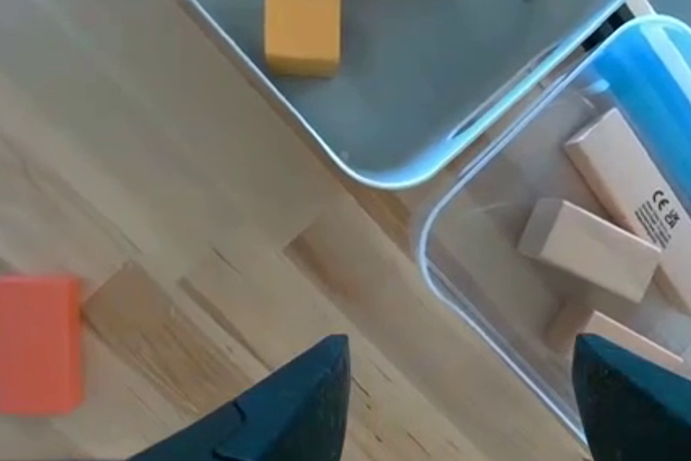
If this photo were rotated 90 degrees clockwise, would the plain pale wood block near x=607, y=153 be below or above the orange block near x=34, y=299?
Below.
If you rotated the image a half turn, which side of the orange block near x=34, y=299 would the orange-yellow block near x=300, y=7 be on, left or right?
Left.
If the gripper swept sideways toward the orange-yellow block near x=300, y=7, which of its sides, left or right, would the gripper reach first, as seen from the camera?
Right.
